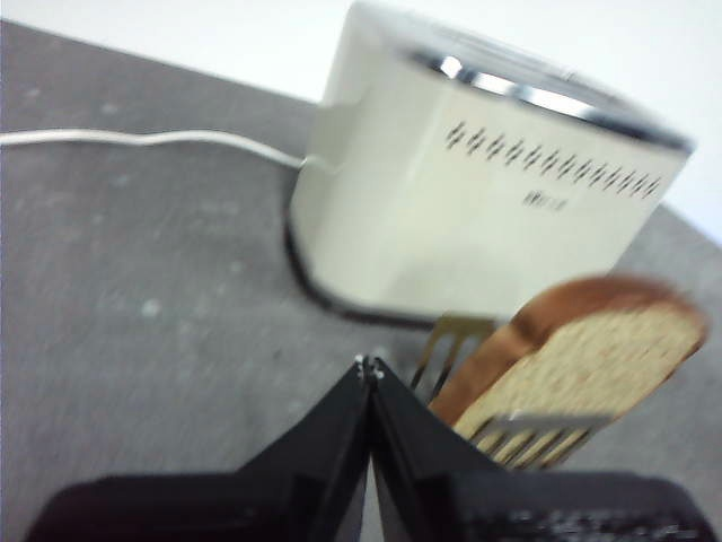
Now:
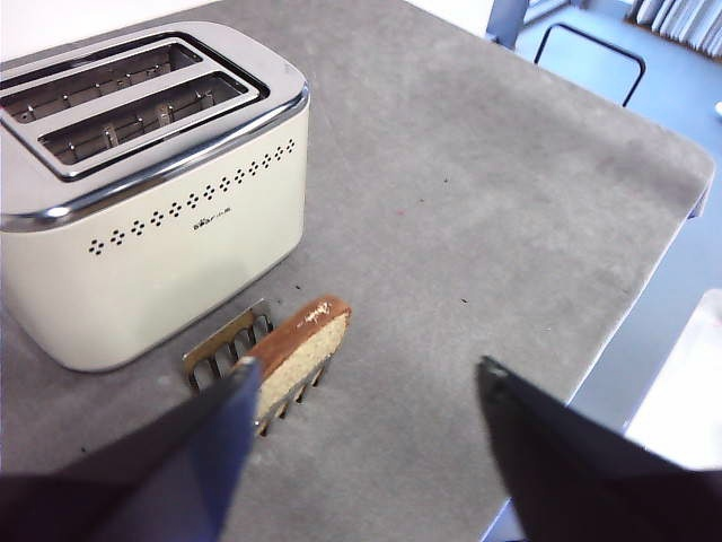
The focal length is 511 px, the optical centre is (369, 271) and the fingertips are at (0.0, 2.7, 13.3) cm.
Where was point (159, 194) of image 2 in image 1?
[537, 125]
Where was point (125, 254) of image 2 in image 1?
[465, 170]
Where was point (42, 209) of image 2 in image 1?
[445, 53]
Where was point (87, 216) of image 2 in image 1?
[472, 96]
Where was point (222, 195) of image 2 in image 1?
[572, 182]
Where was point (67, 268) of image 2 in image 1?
[414, 143]
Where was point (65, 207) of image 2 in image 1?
[461, 66]
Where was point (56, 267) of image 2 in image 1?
[410, 133]
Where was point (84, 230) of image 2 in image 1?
[461, 108]
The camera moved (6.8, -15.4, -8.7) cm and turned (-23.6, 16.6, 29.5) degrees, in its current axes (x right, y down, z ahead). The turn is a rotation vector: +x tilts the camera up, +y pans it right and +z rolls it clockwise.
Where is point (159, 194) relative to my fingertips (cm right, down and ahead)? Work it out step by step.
In image 1: (537, 125)
Lens distortion: small
Corrected for the turn = (537, 125) rotated by (23.6, -16.6, -29.5) degrees = (235, -177)
Shift in y = -177 - 194 = -371 px
Pixels from centre = -177 - 271 = -448 px
Depth = (focal length * move down - pixels from centre * move ahead) / shift = (511 * (-15.4) - (-448) * (-8.7)) / (-371) = (-7869.4 - 3897.6) / (-371) = -11767 / (-371) = 31.7 cm
Right of the camera = (x - centre x) * depth / focal length = (159 - 369) * 31.7 / 511 = -13.0 cm
Down from the camera = (y - centre y) * depth / focal length = (194 - 271) * 31.7 / 511 = -4.8 cm
Offset = (right, down, depth) - fingertips = (-13.0, -4.8, 31.7) - (0.0, 2.7, 13.3) = (-13.0, -7.5, 18.4) cm
Is that point where the fingertips would close? no
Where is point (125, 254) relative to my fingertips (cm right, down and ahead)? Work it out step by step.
In image 1: (465, 170)
Lens distortion: small
Corrected for the turn = (465, 170) rotated by (23.6, -16.6, -29.5) degrees = (187, -79)
Shift in y = -79 - 254 = -333 px
Pixels from centre = -79 - 271 = -350 px
Depth = (focal length * move down - pixels from centre * move ahead) / shift = (511 * (-15.4) - (-350) * (-8.7)) / (-333) = (-7869.4 - 3045) / (-333) = -10914.4 / (-333) = 32.8 cm
Right of the camera = (x - centre x) * depth / focal length = (125 - 369) * 32.8 / 511 = -15.7 cm
Down from the camera = (y - centre y) * depth / focal length = (254 - 271) * 32.8 / 511 = -1.1 cm
Offset = (right, down, depth) - fingertips = (-15.7, -1.1, 32.8) - (0.0, 2.7, 13.3) = (-15.7, -3.8, 19.5) cm
Is that point where the fingertips would close? no
